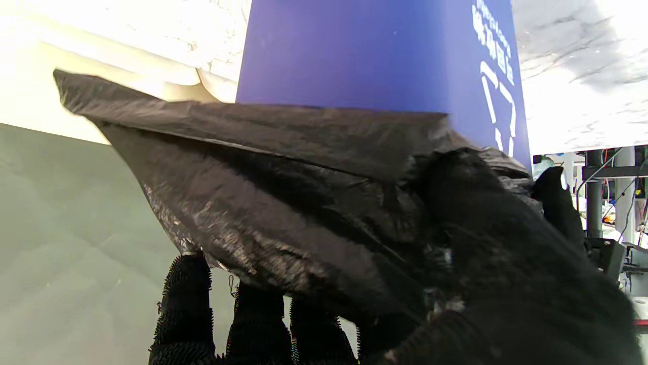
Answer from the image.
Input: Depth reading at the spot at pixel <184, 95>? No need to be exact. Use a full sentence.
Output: The spot at pixel <184, 95> appears at a camera distance of 22 inches.
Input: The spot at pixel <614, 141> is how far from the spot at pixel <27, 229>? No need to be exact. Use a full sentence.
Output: As the crow flies, the spot at pixel <27, 229> to the spot at pixel <614, 141> is 46 inches.
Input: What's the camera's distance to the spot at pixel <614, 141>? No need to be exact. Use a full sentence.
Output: The estimated depth of the spot at pixel <614, 141> from the camera is 25 inches.
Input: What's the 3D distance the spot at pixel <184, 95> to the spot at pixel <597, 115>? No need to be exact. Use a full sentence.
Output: The estimated distance from the spot at pixel <597, 115> to the spot at pixel <184, 95> is 32 inches.
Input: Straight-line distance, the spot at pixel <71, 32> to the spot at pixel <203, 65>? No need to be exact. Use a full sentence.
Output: In the real scene, the spot at pixel <71, 32> and the spot at pixel <203, 65> are separated by 9 inches, point to point.
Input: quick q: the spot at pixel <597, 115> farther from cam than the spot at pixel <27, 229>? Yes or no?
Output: yes
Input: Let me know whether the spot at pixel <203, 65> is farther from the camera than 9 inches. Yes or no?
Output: yes
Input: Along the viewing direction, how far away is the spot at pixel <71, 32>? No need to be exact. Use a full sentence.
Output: The spot at pixel <71, 32> is at a depth of 17 inches.
